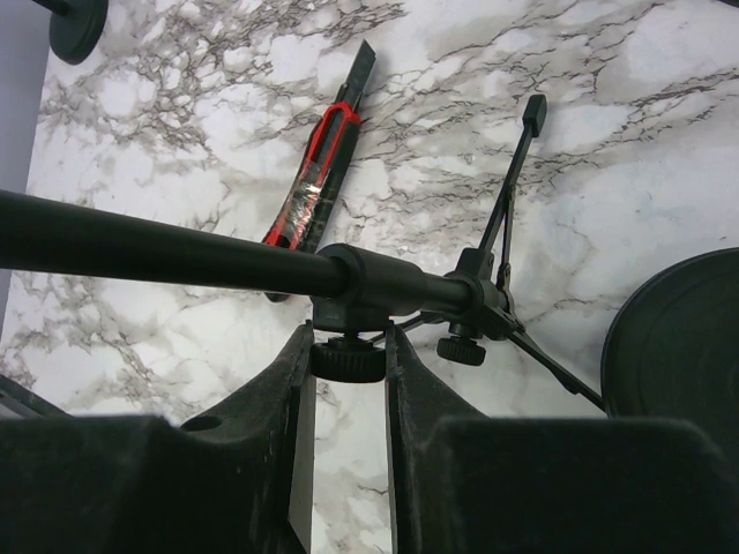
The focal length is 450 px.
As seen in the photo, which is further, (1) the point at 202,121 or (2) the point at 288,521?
(1) the point at 202,121

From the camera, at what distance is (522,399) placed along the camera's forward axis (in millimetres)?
244

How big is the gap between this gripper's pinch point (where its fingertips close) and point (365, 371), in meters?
0.023

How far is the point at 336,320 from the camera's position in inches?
4.98

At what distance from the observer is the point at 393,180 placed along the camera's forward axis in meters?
0.299

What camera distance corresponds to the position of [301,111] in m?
0.347

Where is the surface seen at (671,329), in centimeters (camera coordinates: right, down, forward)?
(12.1, 2.0, 18.1)

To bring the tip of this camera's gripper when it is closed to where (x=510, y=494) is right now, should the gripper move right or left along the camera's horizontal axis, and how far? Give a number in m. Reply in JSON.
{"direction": "right", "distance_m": 0.016}

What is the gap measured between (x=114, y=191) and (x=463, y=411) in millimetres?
505

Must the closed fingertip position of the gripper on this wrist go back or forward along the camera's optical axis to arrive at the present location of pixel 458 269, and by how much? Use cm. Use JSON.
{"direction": "forward", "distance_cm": 5.0}

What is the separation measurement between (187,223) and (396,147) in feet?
0.704

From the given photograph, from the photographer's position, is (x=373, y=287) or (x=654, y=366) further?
(x=654, y=366)

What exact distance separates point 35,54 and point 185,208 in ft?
1.420

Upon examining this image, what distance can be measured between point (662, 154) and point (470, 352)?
0.137 m

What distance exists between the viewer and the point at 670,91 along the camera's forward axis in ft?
0.723

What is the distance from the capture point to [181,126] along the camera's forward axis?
1.396 feet

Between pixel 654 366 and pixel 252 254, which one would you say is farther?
pixel 654 366

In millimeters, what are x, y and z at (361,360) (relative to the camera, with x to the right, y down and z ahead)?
(-3, 23, 127)

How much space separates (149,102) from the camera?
0.459 m

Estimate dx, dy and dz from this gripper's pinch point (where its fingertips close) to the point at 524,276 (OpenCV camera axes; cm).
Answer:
(9.0, -2.1, 10.0)

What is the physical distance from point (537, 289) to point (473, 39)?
0.159 meters

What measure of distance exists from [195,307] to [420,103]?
0.820ft

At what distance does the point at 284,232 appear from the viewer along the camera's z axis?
32.1cm

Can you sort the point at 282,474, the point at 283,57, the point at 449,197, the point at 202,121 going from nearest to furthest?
the point at 282,474 → the point at 449,197 → the point at 283,57 → the point at 202,121

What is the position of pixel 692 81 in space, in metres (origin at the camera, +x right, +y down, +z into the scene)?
(0.154, -0.096, 0.216)

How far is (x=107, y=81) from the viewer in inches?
19.93

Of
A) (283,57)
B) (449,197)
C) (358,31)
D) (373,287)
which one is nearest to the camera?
(373,287)
